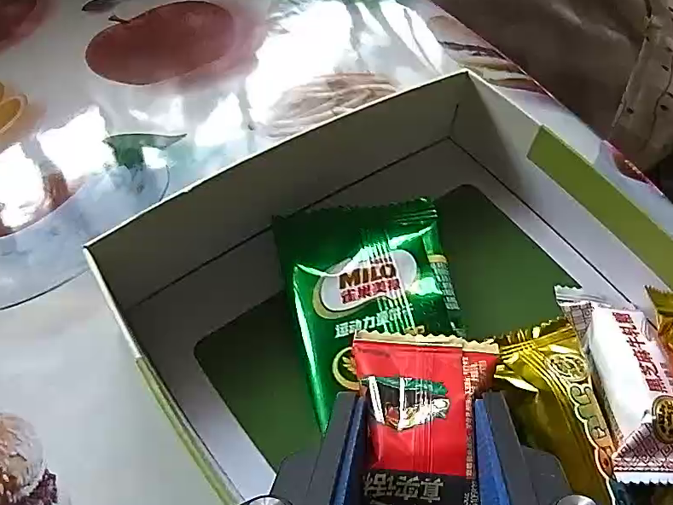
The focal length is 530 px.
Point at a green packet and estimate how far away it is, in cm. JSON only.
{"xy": [363, 269], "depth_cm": 15.6}
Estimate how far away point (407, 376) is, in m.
0.13
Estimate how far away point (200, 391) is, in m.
0.14
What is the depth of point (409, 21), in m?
0.27
